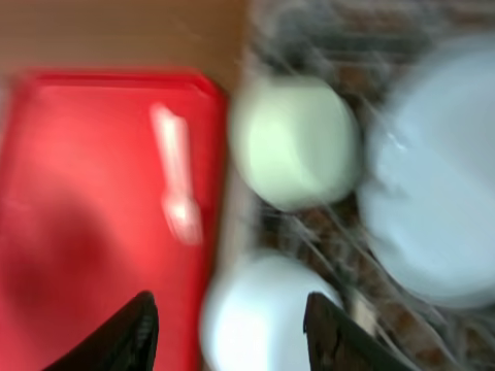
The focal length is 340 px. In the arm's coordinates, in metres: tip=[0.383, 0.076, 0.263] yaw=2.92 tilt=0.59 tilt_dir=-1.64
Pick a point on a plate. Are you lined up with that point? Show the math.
Plate: at (466, 164)
Spot straight below the gripper: (255, 261)
Error right in the image ≈ 0.159 m
Error up in the image ≈ 0.074 m
Image right, in the arm's axes = (cos(yaw), sin(yaw)) = (cos(2.92), sin(2.92)) = (-0.976, 0.220)
Image up, in the arm's axes = (-sin(yaw), cos(yaw)) = (-0.220, -0.976)
Move = error right × image right + error up × image up = 0.159 × (-0.976, 0.220) + 0.074 × (-0.220, -0.976) = (-0.171, -0.037) m
New position = tip + move = (0.383, 0.076) + (-0.171, -0.037) = (0.212, 0.039) m
Distance to move = √((-0.171)² + (-0.037)²) = 0.175 m
Lined up (within 0.02 m)? 0.175 ≥ 0.02, so no
